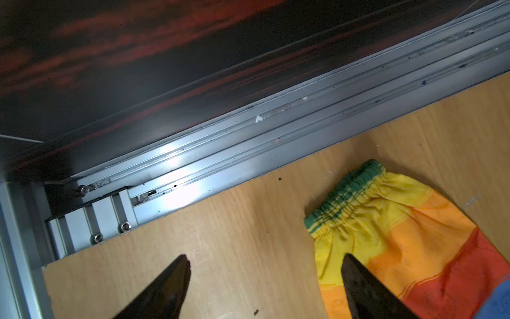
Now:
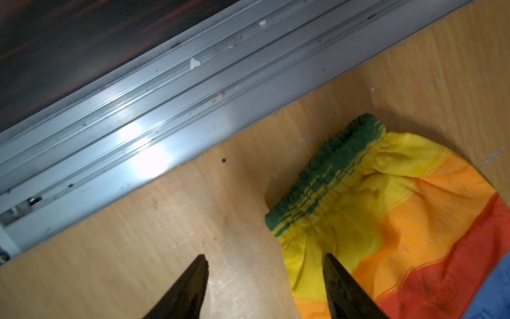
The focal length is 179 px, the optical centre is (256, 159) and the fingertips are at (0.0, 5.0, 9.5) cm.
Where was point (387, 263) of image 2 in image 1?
[393, 272]
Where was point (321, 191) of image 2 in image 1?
[343, 204]
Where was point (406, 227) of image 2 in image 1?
[406, 244]
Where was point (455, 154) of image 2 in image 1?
[438, 193]
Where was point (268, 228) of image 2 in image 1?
[305, 227]
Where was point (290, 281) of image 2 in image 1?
[318, 271]
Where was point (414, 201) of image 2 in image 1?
[410, 223]
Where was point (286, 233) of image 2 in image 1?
[318, 230]
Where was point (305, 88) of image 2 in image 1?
[333, 140]
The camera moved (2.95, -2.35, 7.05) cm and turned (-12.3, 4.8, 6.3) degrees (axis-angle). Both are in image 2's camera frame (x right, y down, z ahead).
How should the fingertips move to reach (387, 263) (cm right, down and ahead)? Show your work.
In image 1: (393, 272)
Lens distortion: small
Without the rotation = (393, 272) rotated by (12.3, -4.8, -6.3) degrees = (368, 207)
Shift in y = 207 − 263 = -56 px
Pixels from centre = 207 − 159 = 48 px
Depth = (focal length × move down − pixels from centre × move ahead) ÷ shift = (179 × (-2.35) − 48 × 7.05) ÷ (-56) = (-420.65 − 338.4) ÷ (-56) = -759.05 ÷ (-56) = 13.6 cm
Right of the camera ≈ 9.9 cm
Down from the camera ≈ 7.4 cm
Offset = (right, down, depth) − fingertips = (9.9, 7.4, 13.6) − (0.0, 5.0, 9.5) = (9.9, 2.4, 4.1) cm
Would the fingertips close on that exact spot? no
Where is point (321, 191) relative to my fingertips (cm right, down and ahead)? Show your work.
In image 1: (343, 204)
Lens distortion: small
Without the rotation = (343, 204) rotated by (12.3, -4.8, -6.3) degrees = (325, 155)
Shift in y = 155 − 191 = -36 px
Pixels from centre = 155 − 159 = -4 px
Depth = (focal length × move down − pixels from centre × move ahead) ÷ shift = (179 × (-2.35) − (-4) × 7.05) ÷ (-36) = (-420.65 − (-28.2)) ÷ (-36) = -392.45 ÷ (-36) = 10.9 cm
Right of the camera ≈ 3.9 cm
Down from the camera ≈ 1.8 cm
Offset = (right, down, depth) − fingertips = (3.9, 1.8, 10.9) − (0.0, 5.0, 9.5) = (3.9, -3.2, 1.4) cm
Would the fingertips close on that exact spot? no
